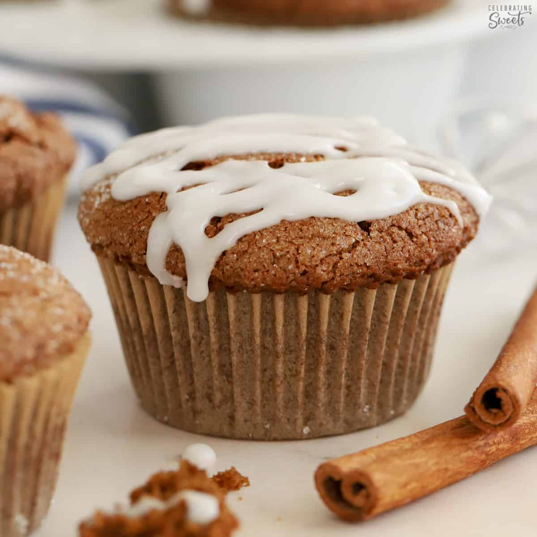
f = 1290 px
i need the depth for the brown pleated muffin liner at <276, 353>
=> Approximately 247 mm.
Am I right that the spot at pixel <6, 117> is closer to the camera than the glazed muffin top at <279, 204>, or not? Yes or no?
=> No.
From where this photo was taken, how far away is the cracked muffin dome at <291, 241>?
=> Approximately 234 mm.
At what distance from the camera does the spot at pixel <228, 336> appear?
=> Approximately 247 mm.
